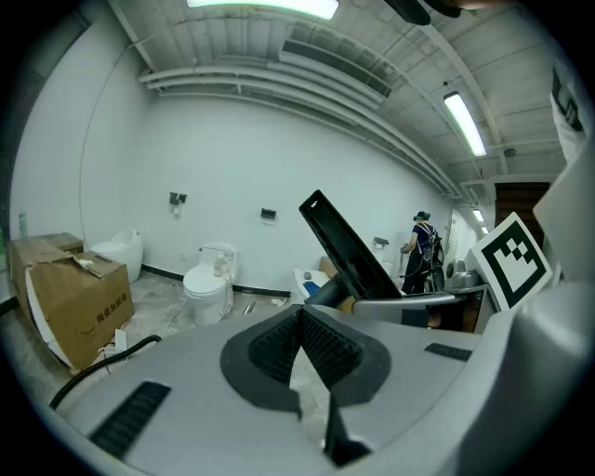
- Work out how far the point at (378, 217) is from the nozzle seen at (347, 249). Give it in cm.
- about 220.3 cm
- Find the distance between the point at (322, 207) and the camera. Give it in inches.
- about 8.0 in
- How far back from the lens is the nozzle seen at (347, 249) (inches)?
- about 6.6 in
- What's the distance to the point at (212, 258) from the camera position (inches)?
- about 49.0 in
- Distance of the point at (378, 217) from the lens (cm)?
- about 200.9 cm
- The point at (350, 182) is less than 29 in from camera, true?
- nope
